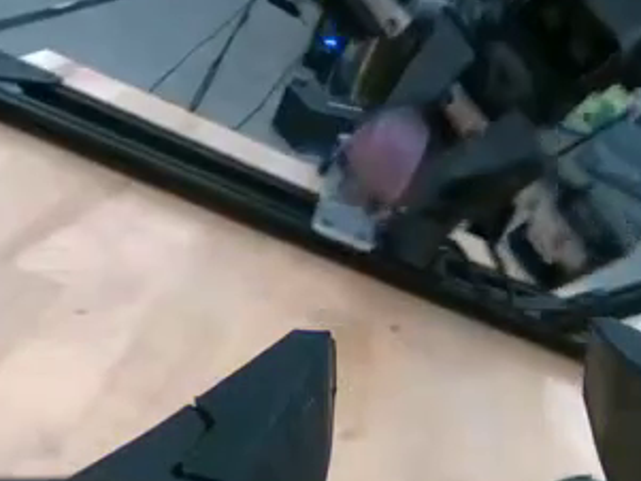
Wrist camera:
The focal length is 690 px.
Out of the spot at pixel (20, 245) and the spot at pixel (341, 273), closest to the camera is the spot at pixel (20, 245).
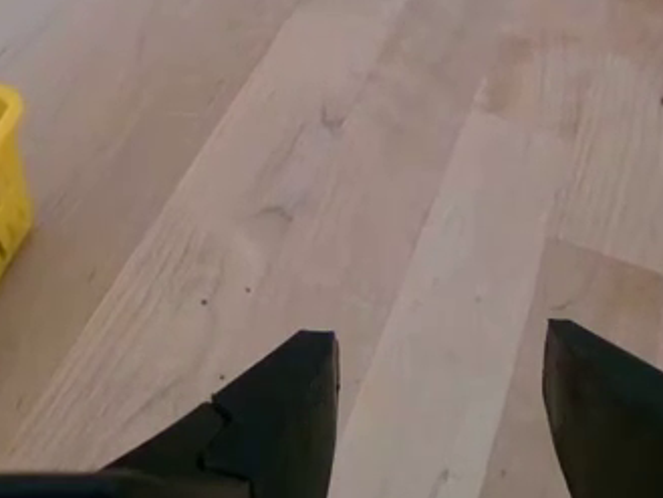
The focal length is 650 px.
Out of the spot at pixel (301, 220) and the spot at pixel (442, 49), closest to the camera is the spot at pixel (301, 220).
